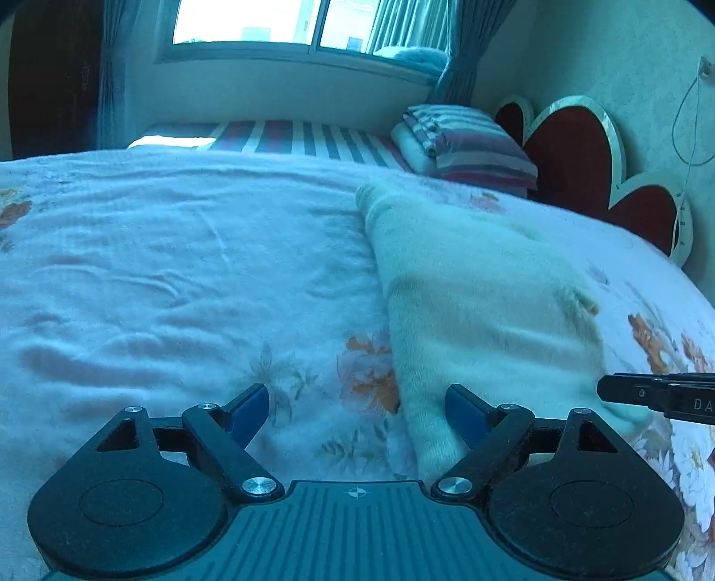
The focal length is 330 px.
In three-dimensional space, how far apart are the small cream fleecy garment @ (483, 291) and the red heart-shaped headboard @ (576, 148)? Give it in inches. 58.8 in
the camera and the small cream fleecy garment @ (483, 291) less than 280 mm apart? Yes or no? yes
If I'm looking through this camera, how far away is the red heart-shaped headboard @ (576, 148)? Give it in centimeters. 115.8 cm
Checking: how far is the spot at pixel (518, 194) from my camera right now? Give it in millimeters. 1328 mm
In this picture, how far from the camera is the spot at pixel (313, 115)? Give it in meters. 1.638 m
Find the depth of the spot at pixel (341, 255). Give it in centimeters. 27.0 cm
